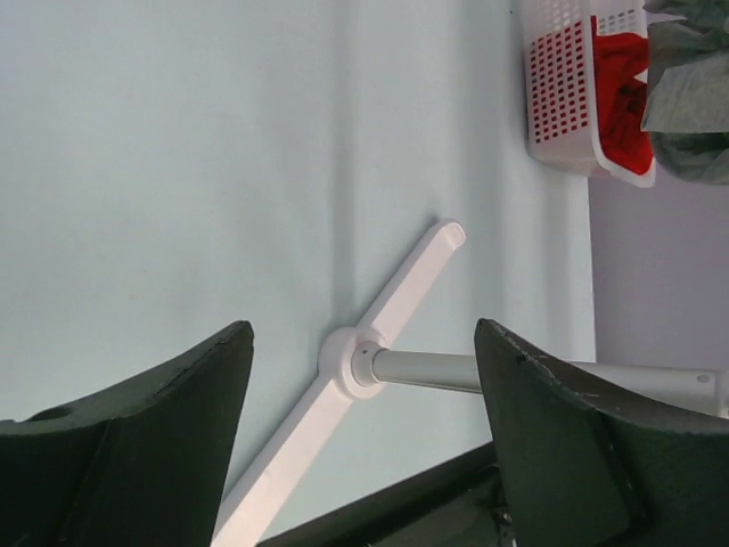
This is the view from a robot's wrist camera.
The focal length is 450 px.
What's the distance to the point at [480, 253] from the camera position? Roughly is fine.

approx. 53 cm

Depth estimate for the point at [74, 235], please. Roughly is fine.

approx. 24 cm

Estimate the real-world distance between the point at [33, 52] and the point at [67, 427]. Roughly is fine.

approx. 26 cm

